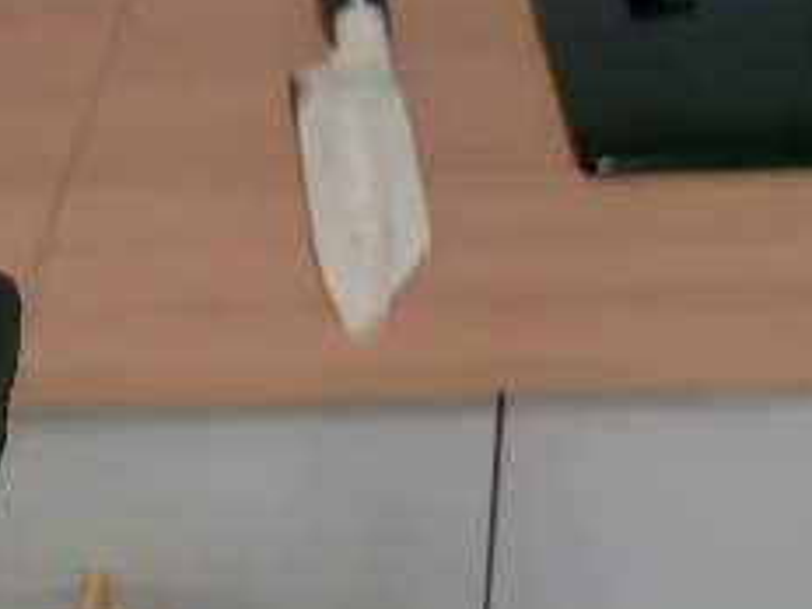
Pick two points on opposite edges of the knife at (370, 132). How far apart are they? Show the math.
True span ≈ 4.3 cm
Opposite edges: (299, 146), (412, 125)
Span in pixels = √((412 − 299)² + (146 − 125)²) = 115 px
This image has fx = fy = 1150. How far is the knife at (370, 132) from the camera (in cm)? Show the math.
Depth = focal length × true span / span in pixels = 1150 × 4.3 / 115 = 43.0 cm
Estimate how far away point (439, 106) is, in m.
0.460
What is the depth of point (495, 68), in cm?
48.4
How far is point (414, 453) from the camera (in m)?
0.390
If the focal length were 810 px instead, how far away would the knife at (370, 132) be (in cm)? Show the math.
Depth = focal length × true span / span in pixels = 810 × 4.3 / 115 = 30.3 cm
